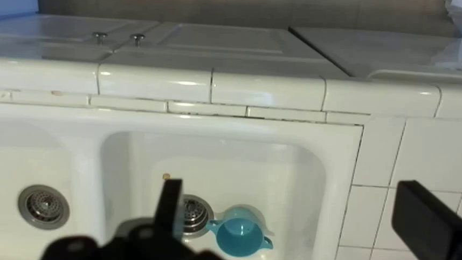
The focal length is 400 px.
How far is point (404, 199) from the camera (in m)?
0.153
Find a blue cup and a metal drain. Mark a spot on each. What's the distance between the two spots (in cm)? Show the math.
Blue cup: at (238, 230), depth ≈ 83.9 cm
Metal drain: at (43, 206), depth ≈ 90.4 cm
Gap in the image plane ≈ 44.2 cm
Depth gap = 90.4 - 83.9 = 6.5 cm
Distance = √(gap in the image plane² + depth gap²) = √(44.2² + 6.5²) = 44.7 cm
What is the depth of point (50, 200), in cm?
89.9
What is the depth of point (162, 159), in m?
0.809
